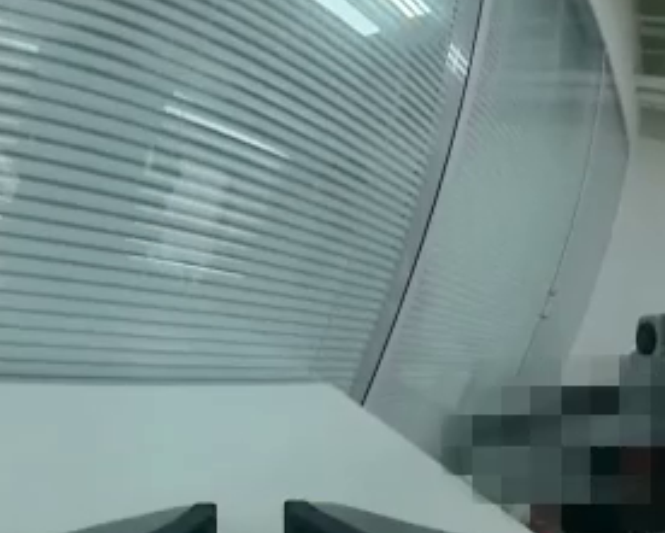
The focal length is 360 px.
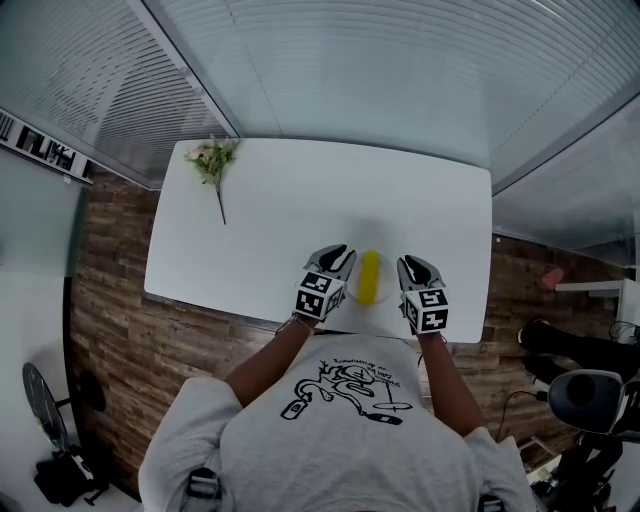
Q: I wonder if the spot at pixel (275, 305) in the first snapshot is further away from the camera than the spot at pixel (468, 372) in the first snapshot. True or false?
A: False
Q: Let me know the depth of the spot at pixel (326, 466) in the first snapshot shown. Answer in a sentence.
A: It's about 17.0 inches away.
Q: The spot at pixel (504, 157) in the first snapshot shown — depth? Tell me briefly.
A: Depth: 40.2 inches.
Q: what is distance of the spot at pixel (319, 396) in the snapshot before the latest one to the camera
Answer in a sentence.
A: The spot at pixel (319, 396) in the snapshot before the latest one sits about 25.5 inches away.
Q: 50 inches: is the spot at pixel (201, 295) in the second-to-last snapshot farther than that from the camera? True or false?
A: False
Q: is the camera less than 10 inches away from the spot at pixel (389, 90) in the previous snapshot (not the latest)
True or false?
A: False
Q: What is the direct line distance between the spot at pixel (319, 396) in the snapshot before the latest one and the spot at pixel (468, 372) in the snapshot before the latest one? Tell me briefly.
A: Looks like 30.6 inches.
